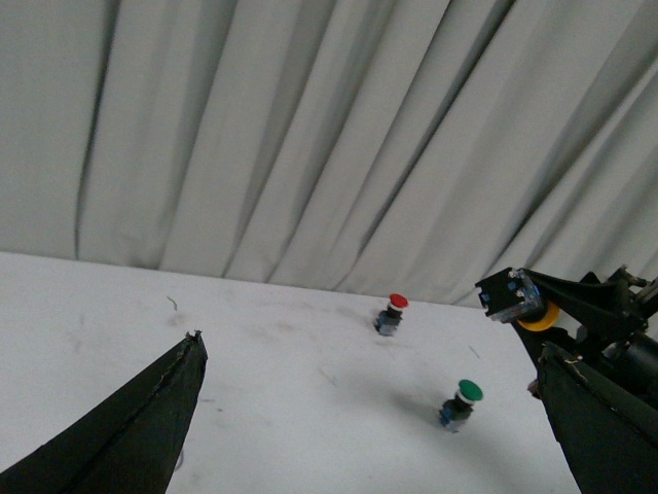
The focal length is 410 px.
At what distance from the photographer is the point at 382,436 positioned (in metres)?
0.55

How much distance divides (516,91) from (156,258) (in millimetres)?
656

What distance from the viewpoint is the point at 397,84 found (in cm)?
58.9

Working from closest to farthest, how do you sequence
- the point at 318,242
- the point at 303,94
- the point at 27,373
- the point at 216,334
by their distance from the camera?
the point at 27,373 → the point at 303,94 → the point at 216,334 → the point at 318,242

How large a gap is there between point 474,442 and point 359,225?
1.277ft

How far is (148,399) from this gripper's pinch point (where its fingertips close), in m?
0.05

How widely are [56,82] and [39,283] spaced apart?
27.0 centimetres

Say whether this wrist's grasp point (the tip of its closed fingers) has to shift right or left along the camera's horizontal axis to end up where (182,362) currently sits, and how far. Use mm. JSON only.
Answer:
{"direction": "left", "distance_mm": 40}

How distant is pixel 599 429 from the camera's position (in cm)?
7.9

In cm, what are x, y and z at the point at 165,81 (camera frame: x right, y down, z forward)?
(-20.6, -21.3, 50.9)

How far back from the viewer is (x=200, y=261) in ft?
2.28

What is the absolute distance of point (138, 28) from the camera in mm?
465

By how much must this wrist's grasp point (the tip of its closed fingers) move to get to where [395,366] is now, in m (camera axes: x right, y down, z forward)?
(0.103, 0.173, 0.596)

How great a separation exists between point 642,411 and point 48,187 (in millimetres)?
650

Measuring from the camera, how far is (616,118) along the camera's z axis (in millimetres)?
752

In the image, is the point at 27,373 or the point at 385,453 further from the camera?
the point at 385,453

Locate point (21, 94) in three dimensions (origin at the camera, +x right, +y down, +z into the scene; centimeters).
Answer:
(-35.9, -18.4, 47.3)

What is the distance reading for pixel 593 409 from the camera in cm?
8.0

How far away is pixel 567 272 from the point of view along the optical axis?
0.99 meters

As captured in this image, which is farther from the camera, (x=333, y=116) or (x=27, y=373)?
(x=333, y=116)

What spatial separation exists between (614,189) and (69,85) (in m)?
0.98

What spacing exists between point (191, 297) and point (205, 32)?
38.5 cm

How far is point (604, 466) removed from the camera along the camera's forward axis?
0.08 m

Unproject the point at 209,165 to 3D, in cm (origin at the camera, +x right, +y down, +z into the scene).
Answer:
(-17.2, -12.5, 58.5)

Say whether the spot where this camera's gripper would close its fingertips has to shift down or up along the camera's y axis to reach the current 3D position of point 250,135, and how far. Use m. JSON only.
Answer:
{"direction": "up", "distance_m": 0.186}

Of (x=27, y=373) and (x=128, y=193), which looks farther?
(x=128, y=193)

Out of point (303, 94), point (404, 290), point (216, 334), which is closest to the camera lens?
point (303, 94)
